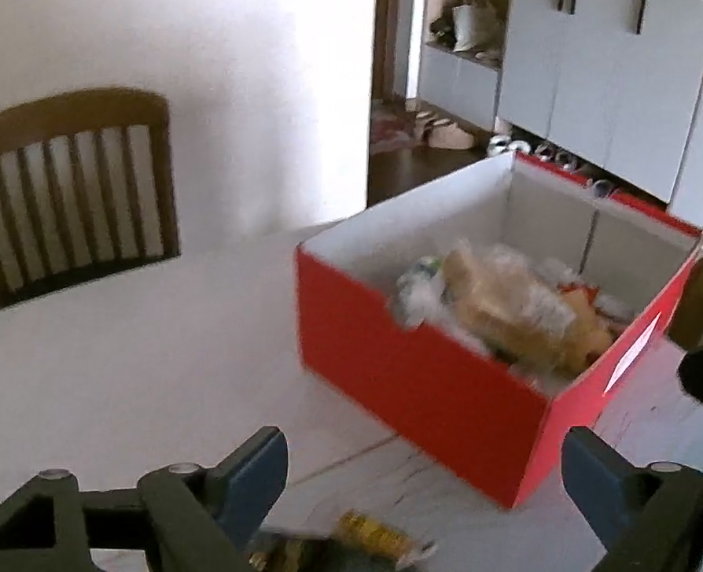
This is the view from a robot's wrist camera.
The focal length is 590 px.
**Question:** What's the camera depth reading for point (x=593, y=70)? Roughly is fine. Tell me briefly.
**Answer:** From the lens, point (x=593, y=70) is about 2.1 meters away.

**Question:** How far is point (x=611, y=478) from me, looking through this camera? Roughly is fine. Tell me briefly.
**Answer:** From where the picture was taken, point (x=611, y=478) is about 0.1 meters away.

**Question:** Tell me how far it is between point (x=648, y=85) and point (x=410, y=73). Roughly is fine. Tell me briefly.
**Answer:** The 3D distance between point (x=648, y=85) and point (x=410, y=73) comes to 1.5 meters.

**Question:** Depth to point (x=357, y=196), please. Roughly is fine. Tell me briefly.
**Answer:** The camera sees point (x=357, y=196) at a depth of 1.5 meters.

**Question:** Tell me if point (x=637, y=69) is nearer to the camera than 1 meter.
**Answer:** No.

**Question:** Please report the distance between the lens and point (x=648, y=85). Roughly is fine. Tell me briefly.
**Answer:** Along the camera's viewing axis, point (x=648, y=85) is 1.9 meters out.

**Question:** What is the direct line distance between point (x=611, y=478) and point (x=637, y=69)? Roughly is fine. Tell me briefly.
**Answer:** The straight-line distance between point (x=611, y=478) and point (x=637, y=69) is 2.2 meters.

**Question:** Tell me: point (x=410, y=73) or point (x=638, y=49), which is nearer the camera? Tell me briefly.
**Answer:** In the comparison between point (x=410, y=73) and point (x=638, y=49), the closer to the camera is point (x=638, y=49).

